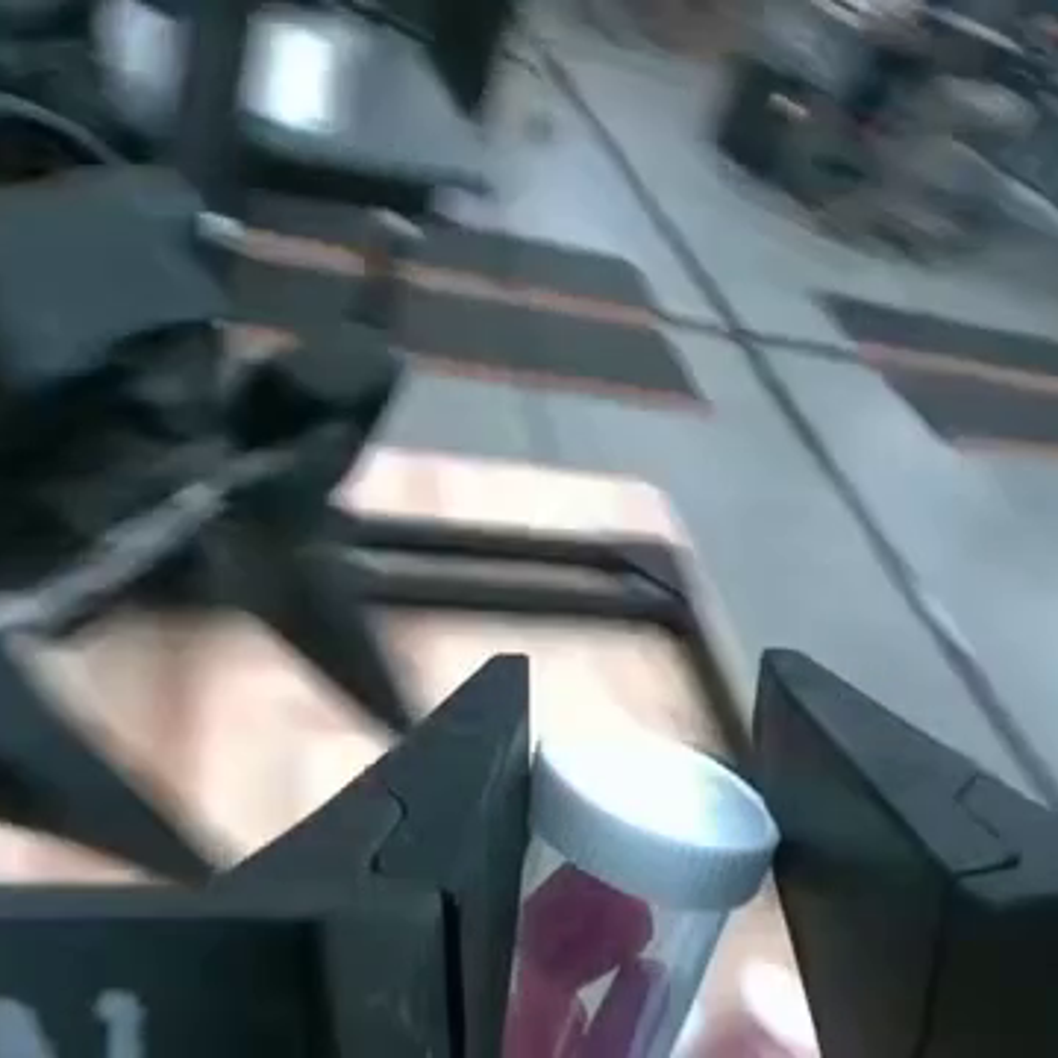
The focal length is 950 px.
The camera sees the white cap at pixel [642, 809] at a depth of 89 mm.
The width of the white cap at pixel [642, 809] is 24 mm.
